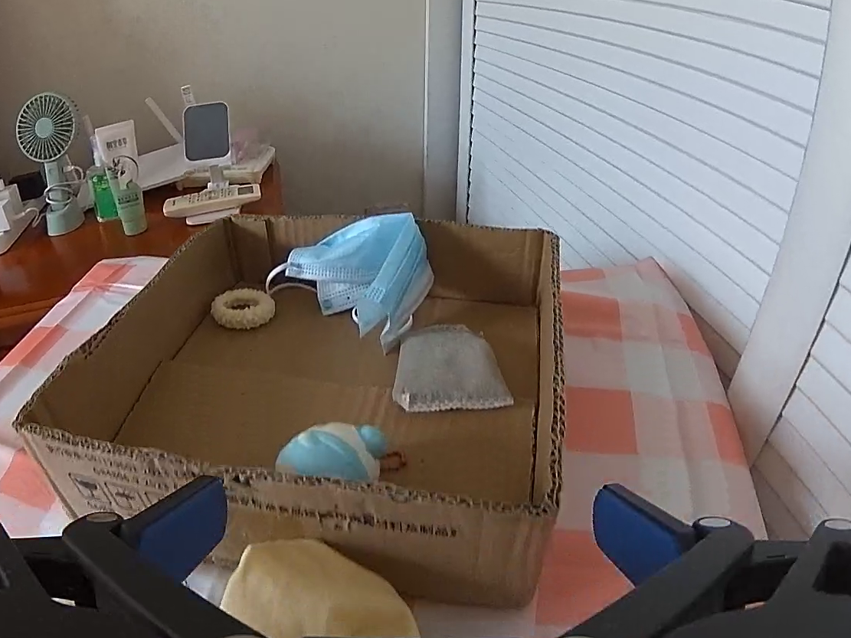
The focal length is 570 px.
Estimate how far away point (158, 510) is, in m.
0.105
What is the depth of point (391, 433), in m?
0.310
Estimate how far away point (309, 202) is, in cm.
103.8
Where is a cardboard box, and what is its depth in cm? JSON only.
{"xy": [165, 400], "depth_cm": 33.5}
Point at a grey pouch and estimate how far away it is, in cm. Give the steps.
Pixel: (446, 364)
Endpoints: (397, 370), (497, 365)
Span in pixels = √((497 − 397)² + (370 − 365)²) = 100 px
Real span ≈ 5.9 cm
Distance from the camera = focal length × real span / span in pixels = 570 × 5.9 / 100 = 33.6 cm
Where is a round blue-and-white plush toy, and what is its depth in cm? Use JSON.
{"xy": [344, 451], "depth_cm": 23.3}
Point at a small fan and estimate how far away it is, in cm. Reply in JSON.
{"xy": [46, 129], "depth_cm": 65.0}
